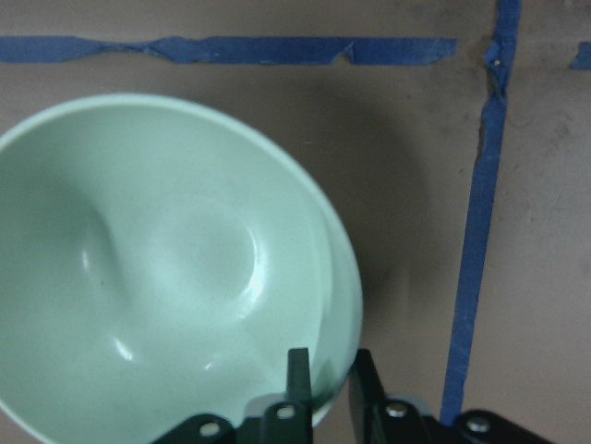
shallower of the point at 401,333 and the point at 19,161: The point at 19,161.
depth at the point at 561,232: 7.1 in.
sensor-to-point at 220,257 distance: 7.0 in.
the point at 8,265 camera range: 5.9 in.
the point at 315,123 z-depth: 6.7 in.
